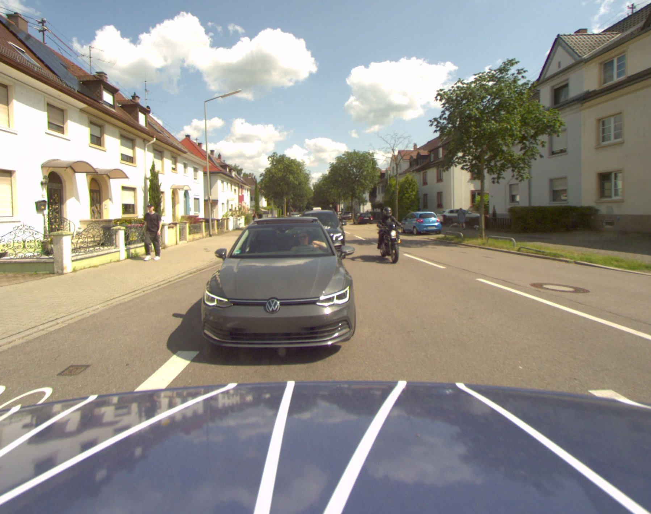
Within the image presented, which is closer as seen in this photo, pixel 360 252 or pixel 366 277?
pixel 366 277

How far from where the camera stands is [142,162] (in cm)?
1840

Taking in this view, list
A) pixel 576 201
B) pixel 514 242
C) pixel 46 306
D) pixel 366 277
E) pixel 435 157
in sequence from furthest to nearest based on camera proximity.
pixel 435 157 > pixel 576 201 > pixel 514 242 > pixel 366 277 > pixel 46 306

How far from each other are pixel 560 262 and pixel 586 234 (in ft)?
34.8

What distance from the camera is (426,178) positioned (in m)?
44.4

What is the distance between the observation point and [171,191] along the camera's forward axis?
23080mm

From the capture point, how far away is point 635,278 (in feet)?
29.1

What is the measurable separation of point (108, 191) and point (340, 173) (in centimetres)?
3561

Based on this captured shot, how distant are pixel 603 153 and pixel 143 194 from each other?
85.5ft

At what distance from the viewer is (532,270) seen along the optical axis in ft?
32.0

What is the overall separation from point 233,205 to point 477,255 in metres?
38.7

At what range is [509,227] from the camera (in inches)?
822

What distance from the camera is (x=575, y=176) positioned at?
20.9 m

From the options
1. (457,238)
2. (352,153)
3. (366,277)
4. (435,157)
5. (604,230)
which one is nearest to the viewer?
(366,277)

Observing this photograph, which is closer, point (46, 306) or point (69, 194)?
point (46, 306)

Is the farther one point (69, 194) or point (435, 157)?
point (435, 157)

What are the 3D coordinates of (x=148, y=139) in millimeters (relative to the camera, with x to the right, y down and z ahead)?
(-10952, -7169, 18394)

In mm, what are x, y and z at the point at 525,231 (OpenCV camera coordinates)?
(11296, -1605, 20307)

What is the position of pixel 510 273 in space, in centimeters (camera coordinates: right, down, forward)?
(455, 35, 895)

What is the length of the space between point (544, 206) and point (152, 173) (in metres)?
25.7

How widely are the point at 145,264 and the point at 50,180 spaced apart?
6689 mm

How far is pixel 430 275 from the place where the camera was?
8.66 meters

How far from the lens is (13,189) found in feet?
32.0
